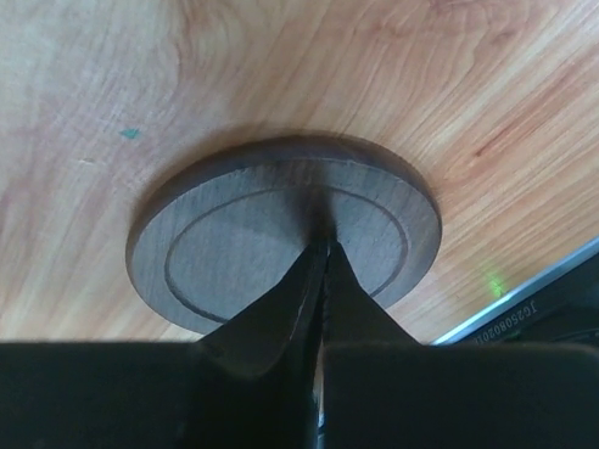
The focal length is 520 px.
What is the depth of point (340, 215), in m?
0.140
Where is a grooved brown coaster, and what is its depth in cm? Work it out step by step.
Location: (230, 220)
Opposite edges: (128, 252), (435, 207)
Span in pixels = sqrt((435 - 128)^2 + (252 - 207)^2) = 310 px
Physical span: about 8.2 cm
Depth = focal length * physical span / span in pixels = 520 * 8.2 / 310 = 13.8 cm
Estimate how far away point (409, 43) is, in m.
0.112
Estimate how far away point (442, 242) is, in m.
0.169
